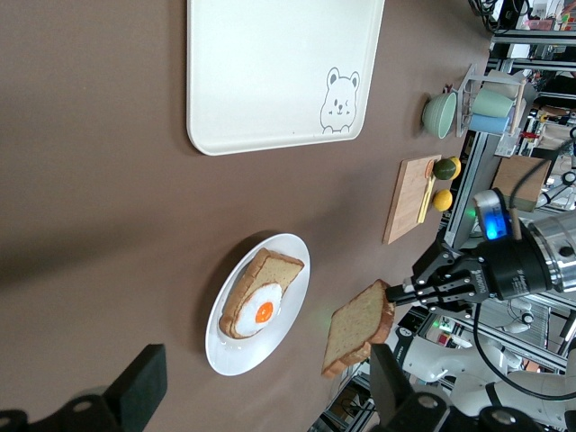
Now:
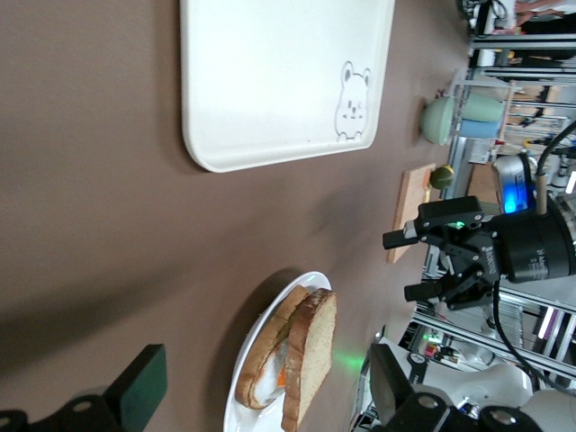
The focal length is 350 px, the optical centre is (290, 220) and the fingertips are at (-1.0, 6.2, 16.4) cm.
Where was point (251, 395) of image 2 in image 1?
[233, 331]
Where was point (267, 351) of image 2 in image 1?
[241, 301]
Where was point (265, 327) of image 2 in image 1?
[238, 282]
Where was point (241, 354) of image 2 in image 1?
[221, 299]
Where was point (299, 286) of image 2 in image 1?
[263, 249]
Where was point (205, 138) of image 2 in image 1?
[202, 128]
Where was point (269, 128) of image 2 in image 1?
[256, 122]
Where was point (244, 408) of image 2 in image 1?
[228, 338]
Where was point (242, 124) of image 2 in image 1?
[233, 119]
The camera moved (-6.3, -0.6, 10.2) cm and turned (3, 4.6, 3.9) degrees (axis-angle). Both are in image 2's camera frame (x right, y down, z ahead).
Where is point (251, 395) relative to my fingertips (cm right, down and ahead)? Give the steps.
Same point in image 1: (233, 331)
Lens distortion: small
Without the rotation = (233, 331) rotated by (-3, -4.6, -3.9) degrees = (211, 358)
Disparity in x = 211 − 251 = -40 px
Pixels from centre = 211 − 290 = -79 px
Depth = (focal length × move right − pixels from centre × move ahead) ÷ disparity = (350 × (-6.3) − (-79) × 10.2) ÷ (-40) = (-2205 − (-805.8)) ÷ (-40) = -1399.2 ÷ (-40) = 35.0 cm
Right of the camera ≈ -4.0 cm
Down from the camera ≈ 17.7 cm
From the fingertips = (right, down, depth) − fingertips = (-4.0, 17.7, 35.0) − (-1.0, 6.2, 16.4) = (-3.0, 11.5, 18.6) cm
Between the fingers? no
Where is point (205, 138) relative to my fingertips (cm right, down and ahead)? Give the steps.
Same point in image 1: (202, 128)
Lens distortion: small
Without the rotation = (202, 128) rotated by (-3, -4.6, -3.9) degrees = (167, 153)
Disparity in x = 167 − 205 = -38 px
Pixels from centre = 167 − 290 = -123 px
Depth = (focal length × move right − pixels from centre × move ahead) ÷ disparity = (350 × (-6.3) − (-123) × 10.2) ÷ (-38) = (-2205 − (-1254.6)) ÷ (-38) = -950.4 ÷ (-38) = 25.0 cm
Right of the camera = (x − centre x) × depth ÷ focal length = (205 − 290) × 25.0 ÷ 350 = -6.1 cm
Down from the camera = (y − centre y) × depth ÷ focal length = (138 − 220) × 25.0 ÷ 350 = -5.9 cm
From the fingertips = (right, down, depth) − fingertips = (-6.1, -5.9, 25.0) − (-1.0, 6.2, 16.4) = (-5.1, -12.1, 8.6) cm
Between the fingers? no
